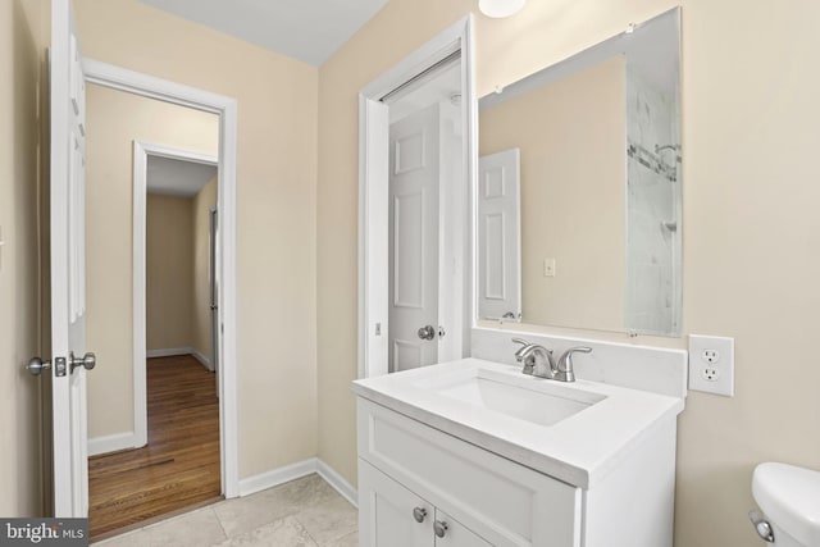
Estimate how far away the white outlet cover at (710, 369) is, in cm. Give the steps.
Endpoints: (710, 335), (711, 394)
Real span ≈ 13.3 cm
Span in pixels = √((711 − 710)² + (394 − 335)²) = 59 px
Focal length ≈ 410 px
Depth = focal length × real span / span in pixels = 410 × 13.3 / 59 = 92.4 cm
